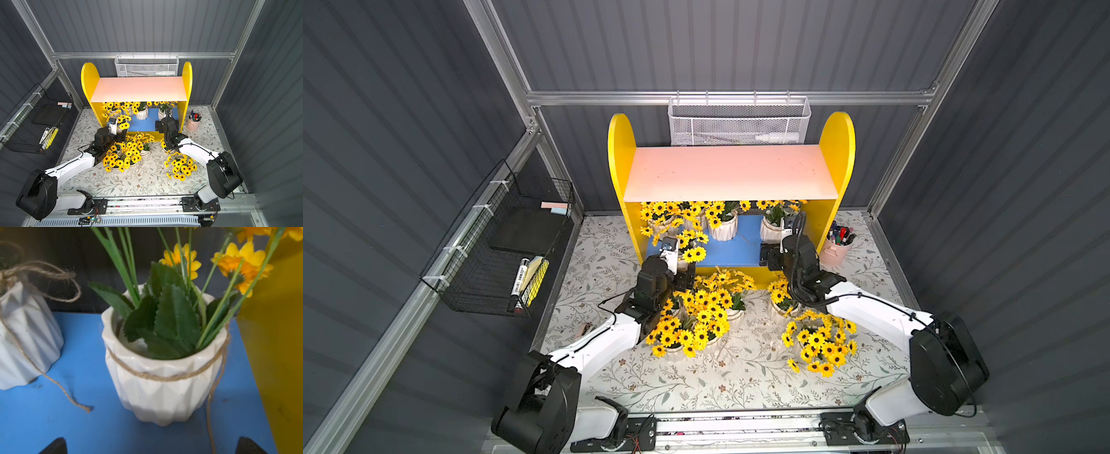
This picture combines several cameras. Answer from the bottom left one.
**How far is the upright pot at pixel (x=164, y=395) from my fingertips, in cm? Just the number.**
3.2

